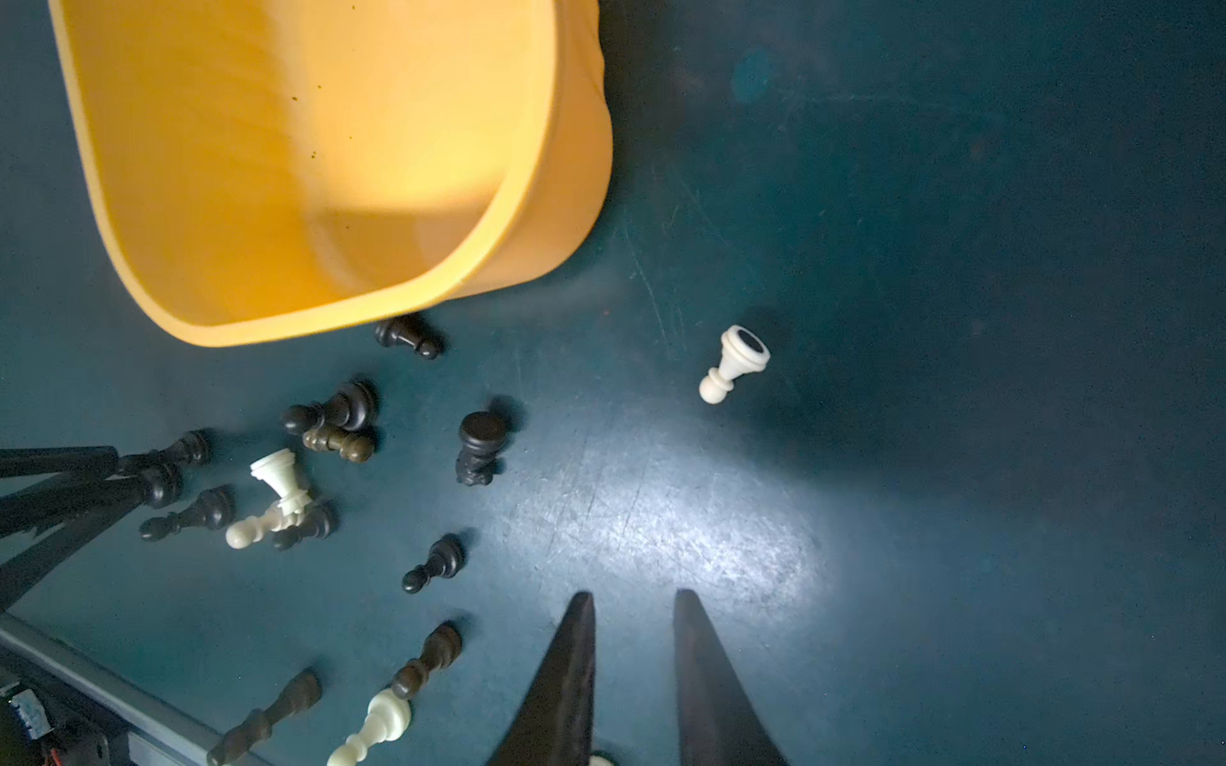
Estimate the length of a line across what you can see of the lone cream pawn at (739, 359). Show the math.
Physical size ≈ 2.4 cm
Edge pixels: (720, 402), (752, 332)
Size in pixels = √((752 − 720)² + (402 − 332)²) = 77 px
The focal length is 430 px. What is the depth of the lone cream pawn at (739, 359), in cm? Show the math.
Distance from the camera = focal length × physical size / size in pixels = 430 × 2.4 / 77 = 13.4 cm
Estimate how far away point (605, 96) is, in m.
0.15
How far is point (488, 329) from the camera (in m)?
0.18
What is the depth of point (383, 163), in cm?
17.8
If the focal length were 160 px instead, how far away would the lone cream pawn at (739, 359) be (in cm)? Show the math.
Distance from the camera = focal length × physical size / size in pixels = 160 × 2.4 / 77 = 5.0 cm
